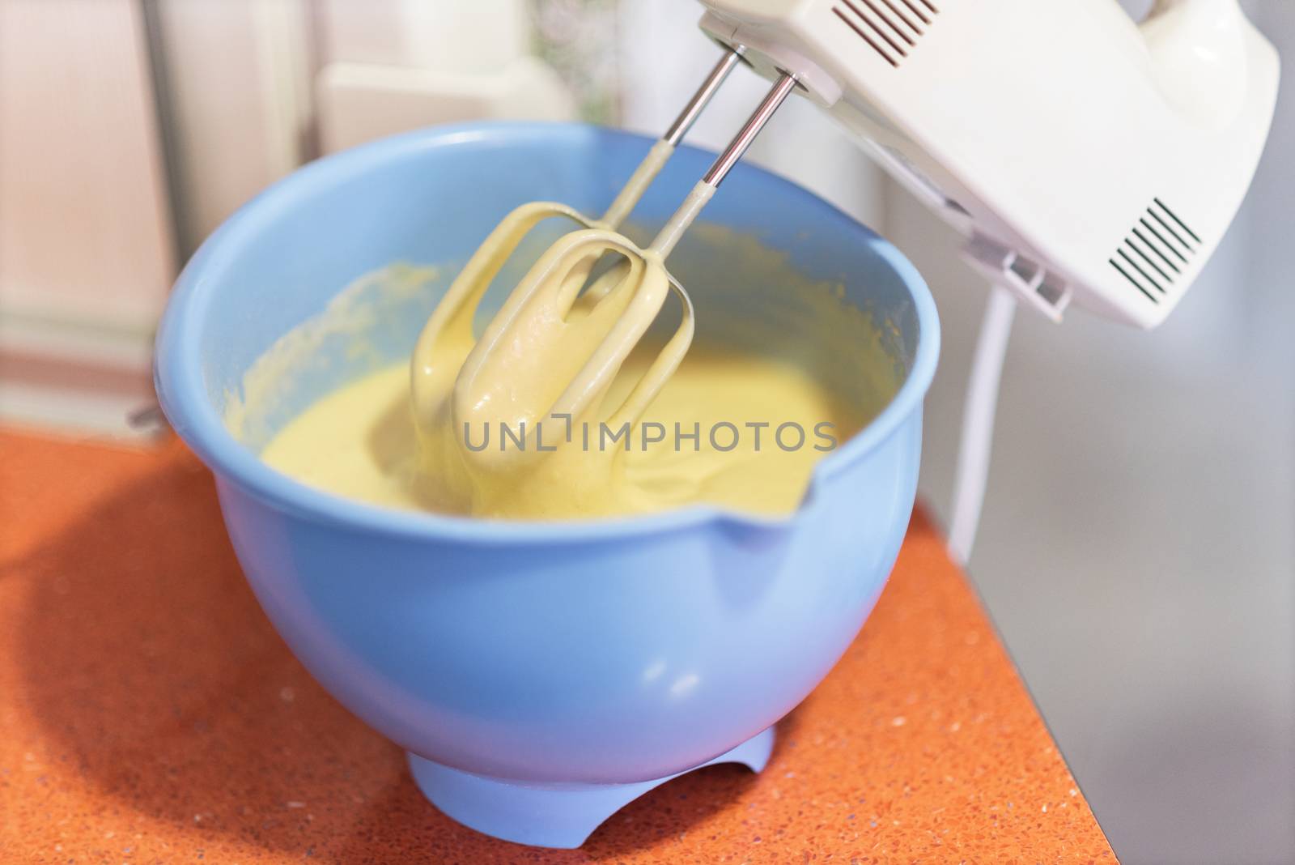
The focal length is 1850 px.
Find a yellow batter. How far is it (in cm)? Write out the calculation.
Position in the image: (592, 402)
Edges: (245, 412), (893, 371)
Size in pixels = √((893 − 245)² + (412 − 371)²) = 649 px
Physical size ≈ 20.8 cm
Distance = focal length × physical size ÷ size in pixels = 1850 × 20.8 ÷ 649 = 59.3 cm
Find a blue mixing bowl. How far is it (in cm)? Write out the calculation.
Position in the image: (537, 602)
Edges: (233, 220), (783, 713)
Size in pixels = √((783 − 233)² + (713 − 220)²) = 739 px
Physical size ≈ 19.8 cm
Distance = focal length × physical size ÷ size in pixels = 1850 × 19.8 ÷ 739 = 49.6 cm
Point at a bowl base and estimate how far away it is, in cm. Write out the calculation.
Position in the image: (548, 799)
Edges: (434, 804), (768, 760)
Size in pixels = √((768 − 434)² + (804 − 760)²) = 337 px
Physical size ≈ 10.0 cm
Distance = focal length × physical size ÷ size in pixels = 1850 × 10.0 ÷ 337 = 54.9 cm
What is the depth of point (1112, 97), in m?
0.551
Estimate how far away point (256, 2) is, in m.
0.695
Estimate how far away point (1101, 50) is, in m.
0.548
